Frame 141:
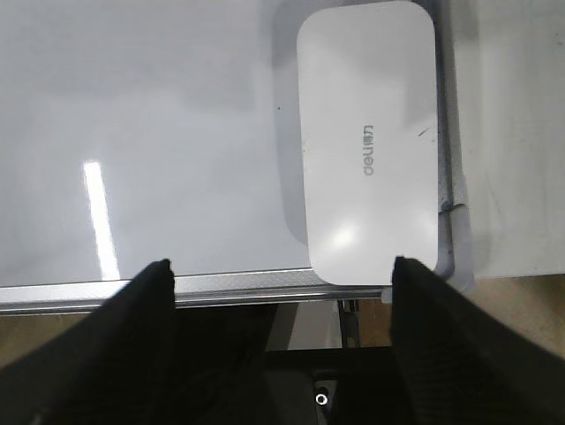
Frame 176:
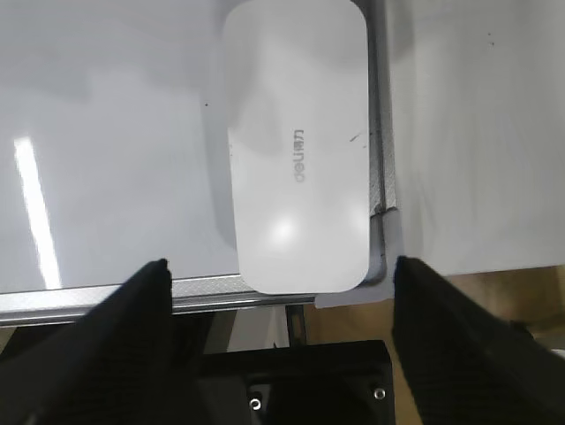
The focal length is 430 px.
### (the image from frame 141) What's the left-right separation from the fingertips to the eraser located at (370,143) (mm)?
right 46

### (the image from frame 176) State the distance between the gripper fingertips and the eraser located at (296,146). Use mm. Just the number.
90

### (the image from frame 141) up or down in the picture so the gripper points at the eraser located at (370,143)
up

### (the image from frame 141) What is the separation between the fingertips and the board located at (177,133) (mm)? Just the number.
162

